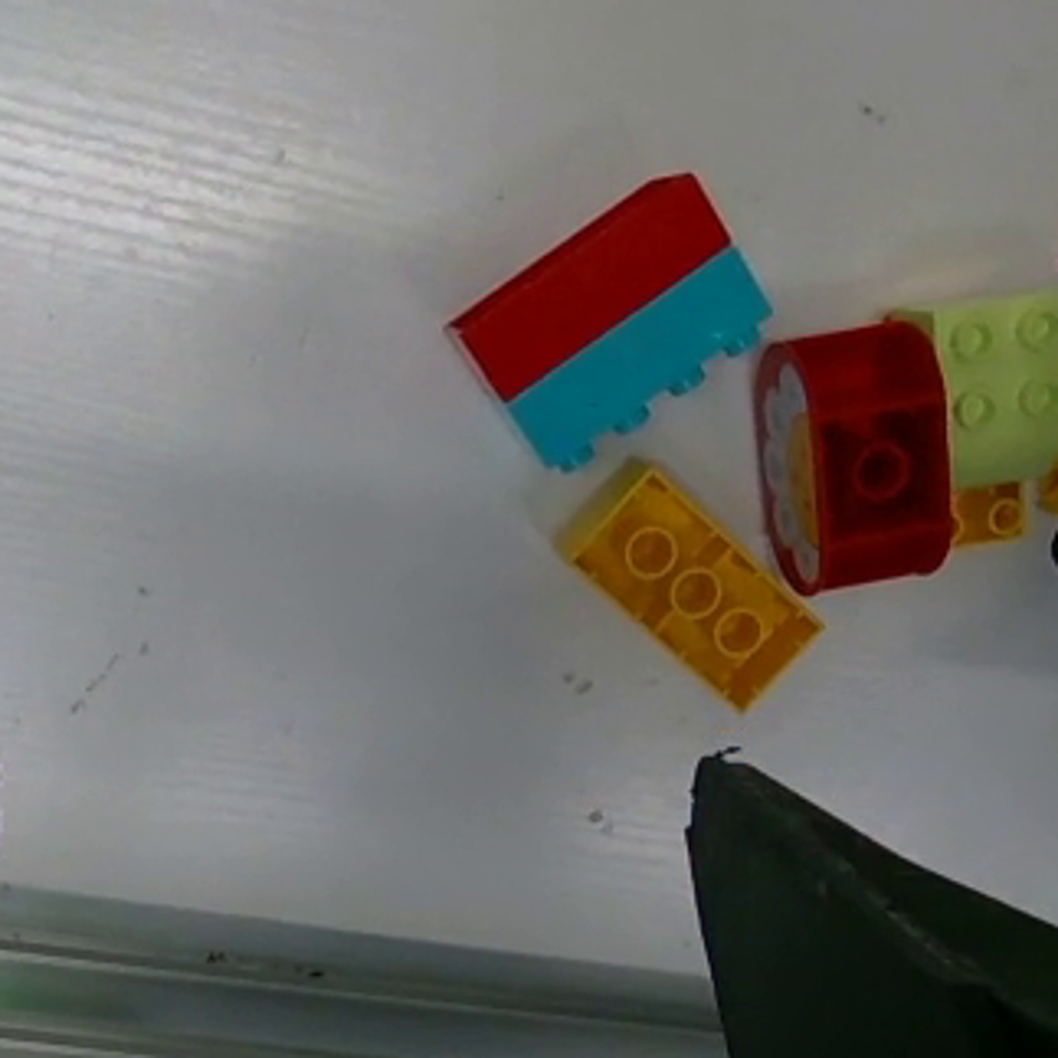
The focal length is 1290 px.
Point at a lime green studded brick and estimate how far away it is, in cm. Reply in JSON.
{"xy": [1000, 345], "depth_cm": 29.5}
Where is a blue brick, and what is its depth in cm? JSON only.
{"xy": [709, 312], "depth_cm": 29.5}
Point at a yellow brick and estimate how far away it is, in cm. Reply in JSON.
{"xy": [643, 542], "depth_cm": 32.4}
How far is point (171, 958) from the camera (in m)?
0.373
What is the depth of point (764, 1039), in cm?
11.8
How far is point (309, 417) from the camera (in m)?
0.325
